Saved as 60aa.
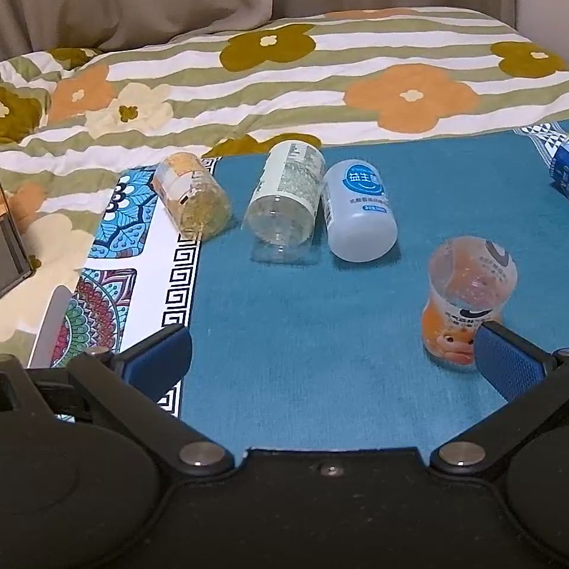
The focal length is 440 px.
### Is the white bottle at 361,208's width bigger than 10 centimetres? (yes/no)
No.

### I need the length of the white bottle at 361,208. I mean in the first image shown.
9.3 centimetres.

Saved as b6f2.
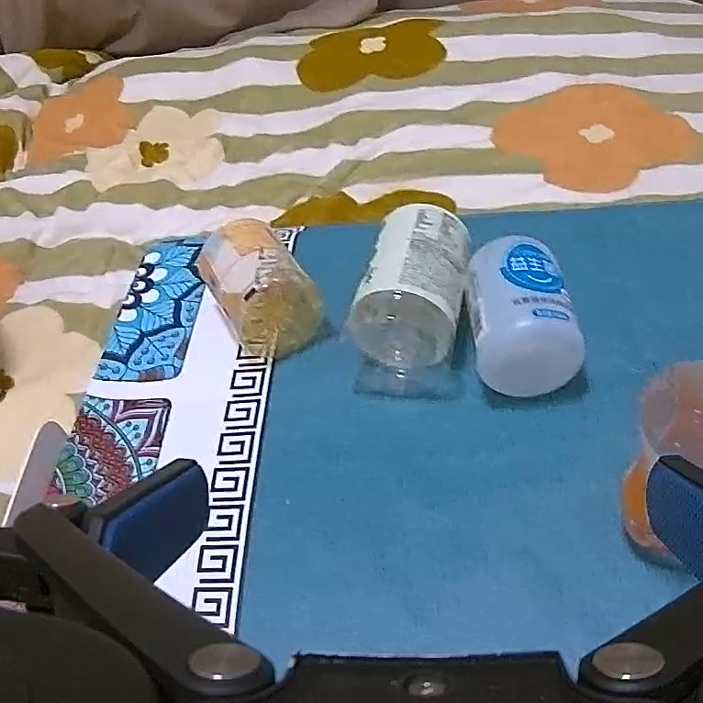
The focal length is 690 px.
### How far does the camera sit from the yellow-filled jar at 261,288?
40.2 centimetres.

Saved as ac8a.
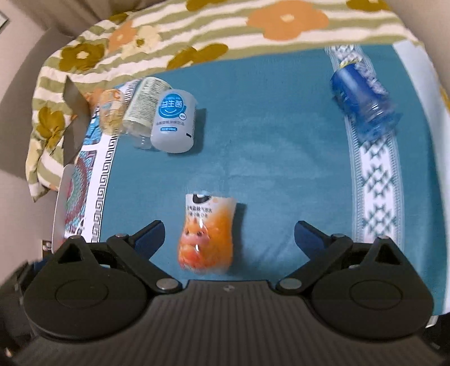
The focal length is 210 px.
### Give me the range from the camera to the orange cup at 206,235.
20.0 centimetres.

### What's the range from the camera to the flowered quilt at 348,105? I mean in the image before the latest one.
105.3 centimetres.

